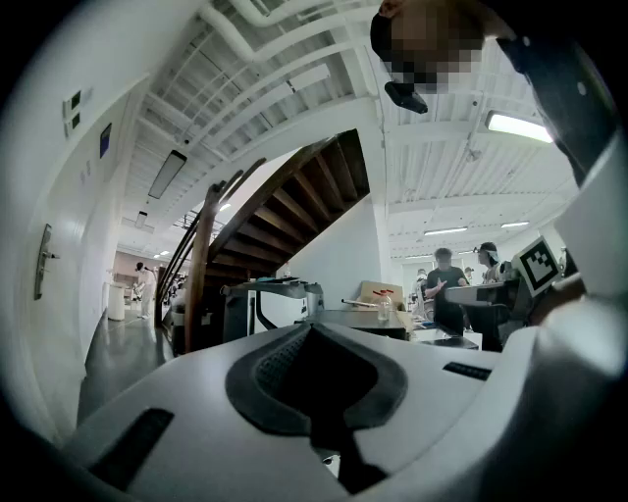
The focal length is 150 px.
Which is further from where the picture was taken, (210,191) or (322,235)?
(322,235)

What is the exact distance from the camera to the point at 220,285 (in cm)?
192.3

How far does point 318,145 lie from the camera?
47.93 inches

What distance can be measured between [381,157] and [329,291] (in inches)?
74.92

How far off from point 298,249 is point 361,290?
1202 millimetres

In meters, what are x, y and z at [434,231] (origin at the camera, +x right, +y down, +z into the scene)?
(3.053, -0.459, 3.032)

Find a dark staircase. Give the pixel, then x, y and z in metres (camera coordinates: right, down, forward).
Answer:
[295,196], at (-0.180, -0.639, 1.686)

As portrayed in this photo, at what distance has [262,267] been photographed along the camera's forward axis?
2.363 m

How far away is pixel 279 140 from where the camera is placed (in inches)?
47.66

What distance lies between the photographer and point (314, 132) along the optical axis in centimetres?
114.1

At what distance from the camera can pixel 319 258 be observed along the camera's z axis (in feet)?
7.710

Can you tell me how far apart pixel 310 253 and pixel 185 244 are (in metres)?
1.962

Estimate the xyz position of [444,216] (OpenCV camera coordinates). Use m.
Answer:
(3.216, -0.823, 2.787)

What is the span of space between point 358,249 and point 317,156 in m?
1.411

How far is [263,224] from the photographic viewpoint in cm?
171.5

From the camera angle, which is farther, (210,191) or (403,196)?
(403,196)

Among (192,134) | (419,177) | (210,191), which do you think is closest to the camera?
(192,134)

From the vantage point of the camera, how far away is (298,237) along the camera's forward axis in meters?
2.237
